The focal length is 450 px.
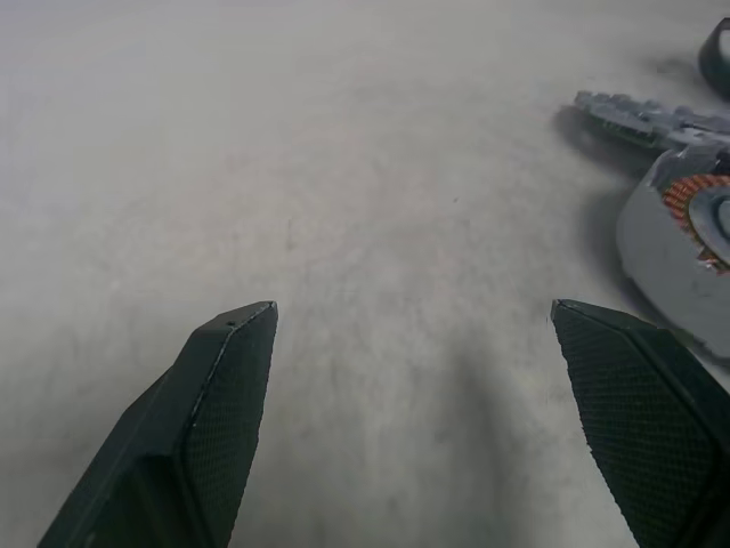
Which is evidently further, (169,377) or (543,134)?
(543,134)

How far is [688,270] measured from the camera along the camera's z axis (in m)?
0.112

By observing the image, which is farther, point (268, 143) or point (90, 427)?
point (268, 143)

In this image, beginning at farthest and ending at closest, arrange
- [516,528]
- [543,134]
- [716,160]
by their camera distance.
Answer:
1. [543,134]
2. [716,160]
3. [516,528]

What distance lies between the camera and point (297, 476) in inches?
3.52

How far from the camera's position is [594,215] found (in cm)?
15.6

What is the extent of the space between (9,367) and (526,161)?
17.3cm

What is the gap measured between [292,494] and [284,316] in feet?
0.144

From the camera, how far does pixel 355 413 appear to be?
0.101m

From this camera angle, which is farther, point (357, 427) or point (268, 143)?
point (268, 143)

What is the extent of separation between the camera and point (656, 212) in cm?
12.3

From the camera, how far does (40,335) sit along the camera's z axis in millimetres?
105

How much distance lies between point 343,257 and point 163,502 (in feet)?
0.279

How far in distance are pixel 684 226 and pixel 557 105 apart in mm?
104

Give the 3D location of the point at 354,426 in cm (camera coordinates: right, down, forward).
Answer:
(-0.2, 3.3, 9.9)

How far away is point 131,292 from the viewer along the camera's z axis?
4.55 inches

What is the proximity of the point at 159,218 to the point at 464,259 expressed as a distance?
0.092 m

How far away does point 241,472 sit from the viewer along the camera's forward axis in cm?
7.6

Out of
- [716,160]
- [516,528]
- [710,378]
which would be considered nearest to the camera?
[710,378]

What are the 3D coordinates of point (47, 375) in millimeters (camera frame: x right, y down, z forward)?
(-71, 22, 99)

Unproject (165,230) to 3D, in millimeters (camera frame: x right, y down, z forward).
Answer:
(-58, -14, 131)

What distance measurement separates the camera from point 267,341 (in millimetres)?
95

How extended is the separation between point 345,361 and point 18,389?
0.072m
